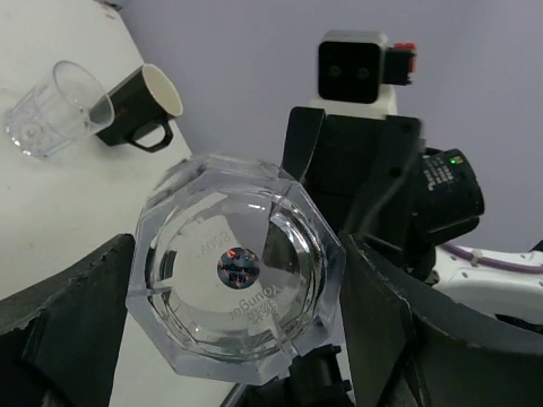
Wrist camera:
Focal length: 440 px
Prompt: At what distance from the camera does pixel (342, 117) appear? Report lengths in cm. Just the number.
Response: 27.7

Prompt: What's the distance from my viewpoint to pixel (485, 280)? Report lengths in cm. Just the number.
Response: 41.9

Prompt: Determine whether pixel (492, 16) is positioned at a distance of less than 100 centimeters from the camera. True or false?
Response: True

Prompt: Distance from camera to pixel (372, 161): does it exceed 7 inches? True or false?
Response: True

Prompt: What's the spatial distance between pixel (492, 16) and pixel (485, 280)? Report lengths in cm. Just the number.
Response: 53.6

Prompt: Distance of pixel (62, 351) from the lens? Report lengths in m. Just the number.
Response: 0.092

